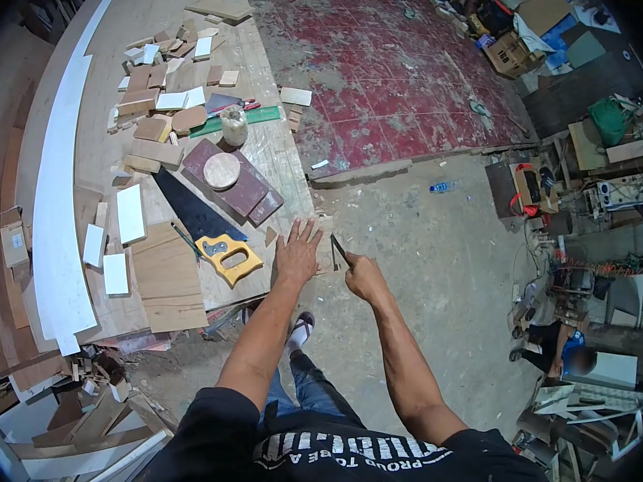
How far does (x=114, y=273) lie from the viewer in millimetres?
460

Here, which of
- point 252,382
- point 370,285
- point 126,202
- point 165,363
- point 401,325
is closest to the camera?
point 252,382

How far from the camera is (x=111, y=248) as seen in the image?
1.588 ft

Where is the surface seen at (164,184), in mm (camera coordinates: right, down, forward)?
(-408, -151, 542)

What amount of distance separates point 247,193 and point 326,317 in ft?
3.20

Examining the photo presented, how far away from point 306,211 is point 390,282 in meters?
1.01

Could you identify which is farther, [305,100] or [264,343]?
[305,100]

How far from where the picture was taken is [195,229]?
0.55 metres

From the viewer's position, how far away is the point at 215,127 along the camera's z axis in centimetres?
58.7

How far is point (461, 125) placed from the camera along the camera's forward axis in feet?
5.08

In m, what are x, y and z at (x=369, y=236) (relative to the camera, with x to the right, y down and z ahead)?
(0.282, -0.028, 1.429)

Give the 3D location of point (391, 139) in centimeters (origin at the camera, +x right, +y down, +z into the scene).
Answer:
(42.7, -62.1, 138.1)

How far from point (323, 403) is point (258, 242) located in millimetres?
478

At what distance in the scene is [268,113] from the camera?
0.62 meters

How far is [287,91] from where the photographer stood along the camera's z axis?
1278 millimetres

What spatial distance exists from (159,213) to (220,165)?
205 mm

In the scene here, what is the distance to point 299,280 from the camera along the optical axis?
1.555 feet

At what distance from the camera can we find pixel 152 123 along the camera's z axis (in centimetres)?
52.4

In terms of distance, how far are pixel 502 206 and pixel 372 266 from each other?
74.28 inches

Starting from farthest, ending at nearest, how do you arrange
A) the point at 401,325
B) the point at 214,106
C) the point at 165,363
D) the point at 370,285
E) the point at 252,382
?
the point at 165,363
the point at 214,106
the point at 370,285
the point at 401,325
the point at 252,382

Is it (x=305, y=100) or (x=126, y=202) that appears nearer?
(x=126, y=202)

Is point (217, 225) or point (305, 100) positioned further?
point (305, 100)

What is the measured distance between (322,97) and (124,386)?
2.15 metres
